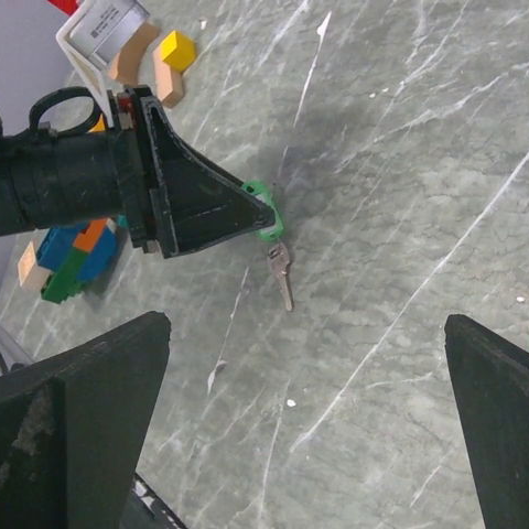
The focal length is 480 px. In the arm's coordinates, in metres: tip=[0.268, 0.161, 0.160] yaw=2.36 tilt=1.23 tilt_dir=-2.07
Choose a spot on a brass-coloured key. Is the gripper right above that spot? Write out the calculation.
Brass-coloured key: pixel (282, 274)
Spot straight below the gripper: (479, 352)
Error right in the image: about -0.145 m
Error up in the image: about 0.065 m
Image right, in the arm's axes = (cos(yaw), sin(yaw)) = (cos(2.36), sin(2.36)) = (-0.710, 0.704)
Image up, in the arm's axes = (-sin(yaw), cos(yaw)) = (-0.704, -0.710)
Move = error right * image right + error up * image up = -0.145 * (-0.710, 0.704) + 0.065 * (-0.704, -0.710) = (0.057, -0.148) m
Goal = tip + move = (0.268, 0.161) + (0.057, -0.148) = (0.325, 0.013) m
Length of the move = sqrt(0.057^2 + (-0.148)^2) = 0.159 m
Lined up (within 0.02 m)? 0.159 >= 0.02, so no
